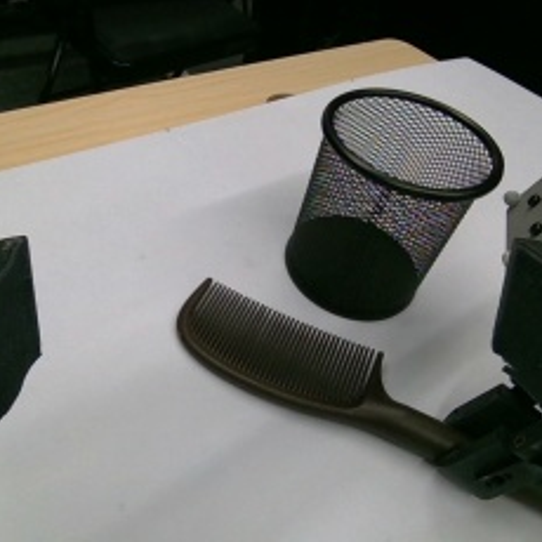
### Measuring how far the comb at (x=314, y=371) is from the cup, with the tape's end hooked on the cup, which way does the tape run across the photo: left or right?
left

### Suppose a tracker confused the two and placed the cup at the comb's location. In the image, is its error toward the left or right?
left

### If a level laser beam moves downward across the image from its top, which of the comb or the cup does it cross first?
the cup

